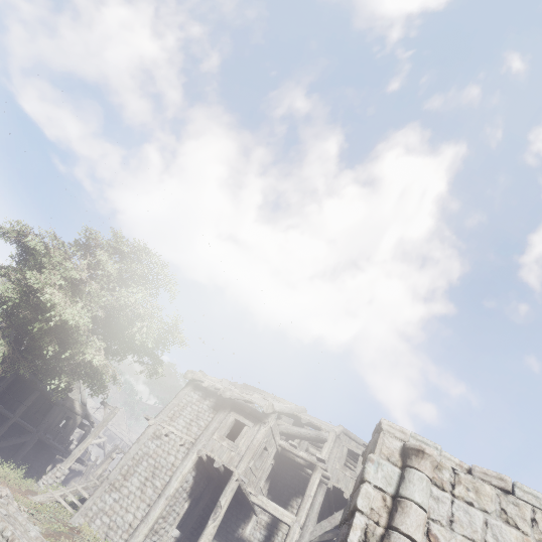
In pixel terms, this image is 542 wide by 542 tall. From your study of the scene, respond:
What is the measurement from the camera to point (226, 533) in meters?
15.5

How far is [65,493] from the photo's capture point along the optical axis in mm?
13991

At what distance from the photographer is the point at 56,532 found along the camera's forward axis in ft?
34.8

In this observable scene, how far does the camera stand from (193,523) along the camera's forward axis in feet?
49.4

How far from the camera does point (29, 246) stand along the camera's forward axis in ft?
54.7

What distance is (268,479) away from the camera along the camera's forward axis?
16.7 m

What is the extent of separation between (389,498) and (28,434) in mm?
24646

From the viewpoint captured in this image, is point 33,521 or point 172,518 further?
point 172,518

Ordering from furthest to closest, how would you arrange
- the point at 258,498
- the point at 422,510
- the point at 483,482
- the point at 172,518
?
1. the point at 258,498
2. the point at 172,518
3. the point at 483,482
4. the point at 422,510

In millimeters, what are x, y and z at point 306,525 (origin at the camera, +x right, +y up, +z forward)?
(1719, -12530, 15413)

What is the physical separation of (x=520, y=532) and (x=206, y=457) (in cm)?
1177

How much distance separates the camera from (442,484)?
22.7ft

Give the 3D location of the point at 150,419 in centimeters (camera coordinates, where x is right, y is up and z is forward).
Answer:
(-595, -738, 1541)

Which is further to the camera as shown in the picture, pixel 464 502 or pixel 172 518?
pixel 172 518

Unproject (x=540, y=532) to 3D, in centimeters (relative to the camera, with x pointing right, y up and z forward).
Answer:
(525, -514, 630)

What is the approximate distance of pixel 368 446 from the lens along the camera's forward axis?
8.99m

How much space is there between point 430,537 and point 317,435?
35.6 ft

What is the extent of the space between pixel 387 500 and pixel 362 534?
867mm

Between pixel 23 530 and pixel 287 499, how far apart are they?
1207cm

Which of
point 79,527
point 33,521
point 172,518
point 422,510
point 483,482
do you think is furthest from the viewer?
point 172,518

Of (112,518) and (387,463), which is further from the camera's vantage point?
(112,518)

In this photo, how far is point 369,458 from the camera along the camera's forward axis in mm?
7310

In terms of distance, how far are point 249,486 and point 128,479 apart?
17.5 feet
